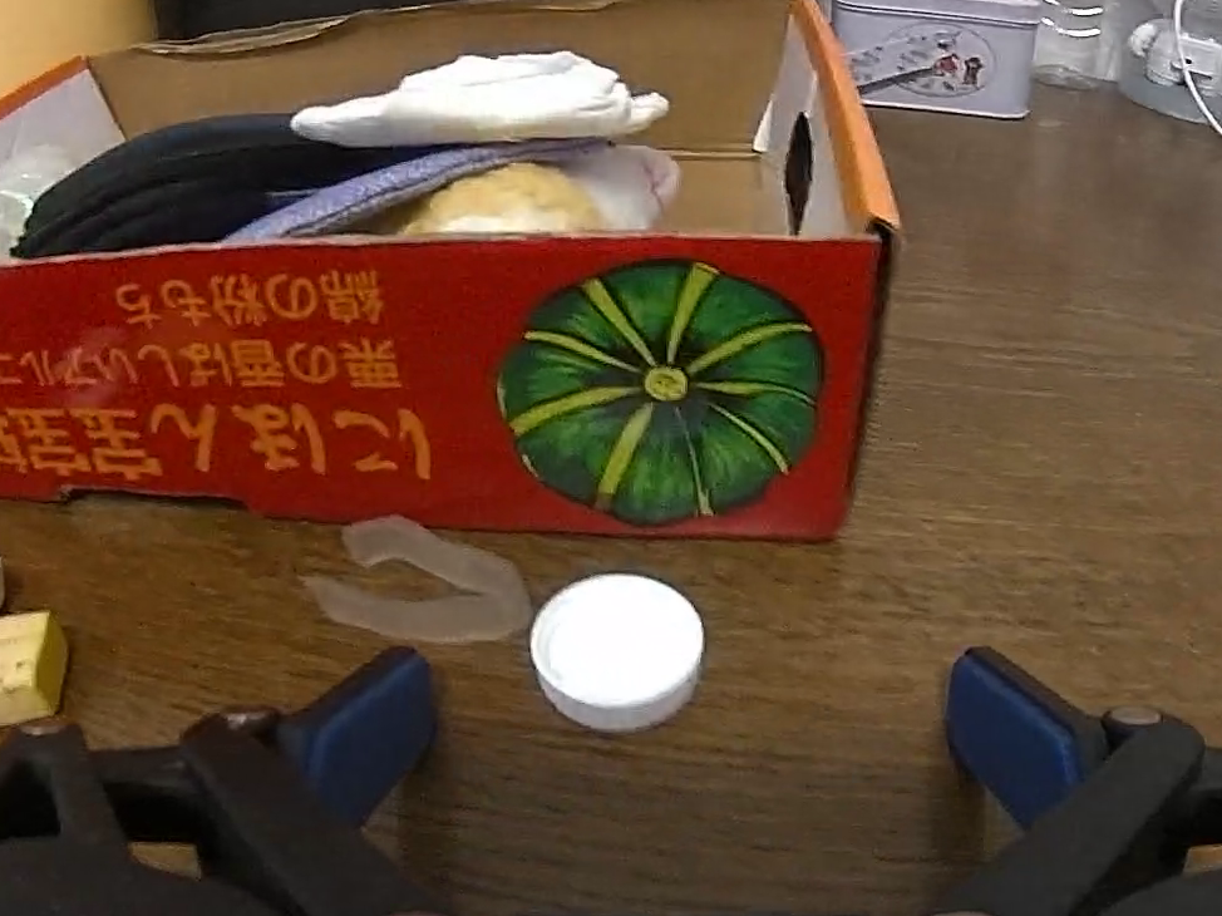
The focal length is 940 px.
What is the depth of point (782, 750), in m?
0.154
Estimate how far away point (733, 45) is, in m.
0.341
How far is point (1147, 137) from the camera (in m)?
0.436
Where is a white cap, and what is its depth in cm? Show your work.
Position in the image: (619, 649)
Endpoints: (528, 653), (705, 653)
Apparent size = 705 - 528 = 177 px
True size ≈ 3.1 cm
Distance from the camera = focal length * true size / apparent size = 940 * 3.1 / 177 = 16.5 cm
